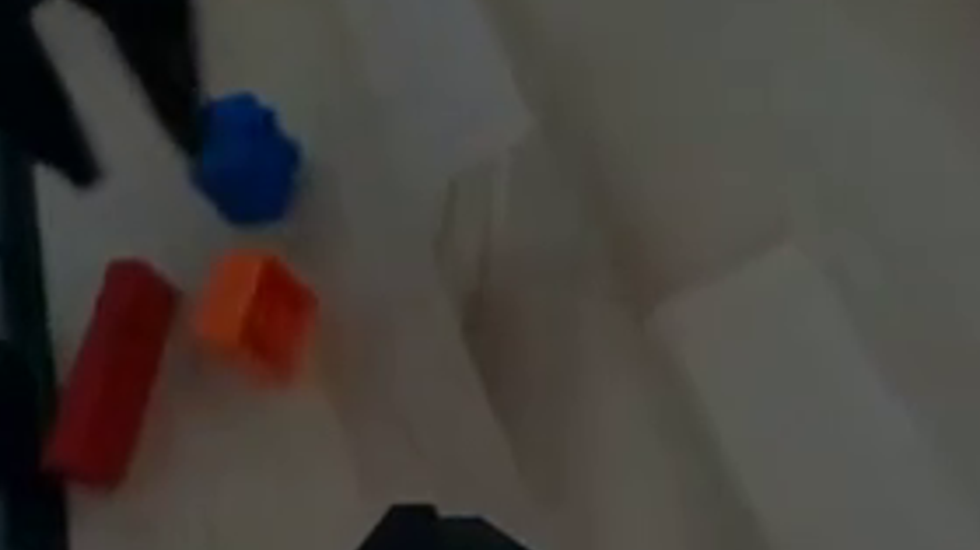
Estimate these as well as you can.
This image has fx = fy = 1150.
- If someone accidentally deleted half the image and the small orange plastic block at (253, 313) vanished, which half went, right or left?
- left
- Treating the picture as a map oriented with north at the top, which is further south: the small orange plastic block at (253, 313) or the small blue block at (246, 159)?
- the small orange plastic block
